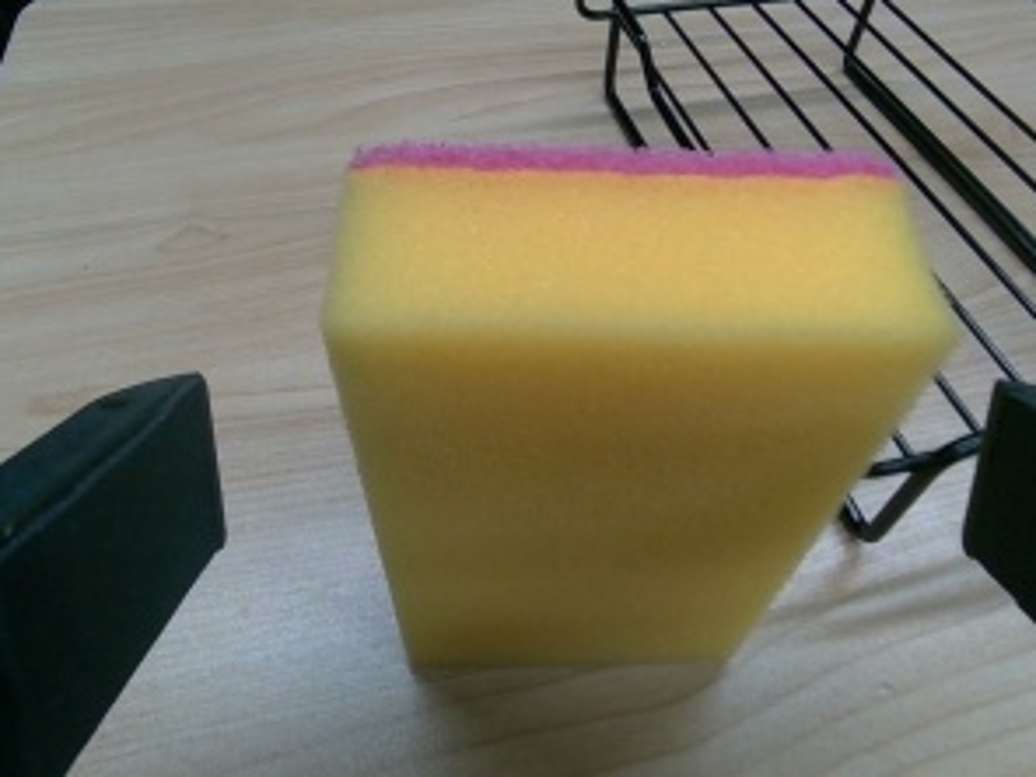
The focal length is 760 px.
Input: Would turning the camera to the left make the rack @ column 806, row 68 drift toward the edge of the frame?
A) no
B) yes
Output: B)
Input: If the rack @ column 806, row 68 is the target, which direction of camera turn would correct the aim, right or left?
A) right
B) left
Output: A)
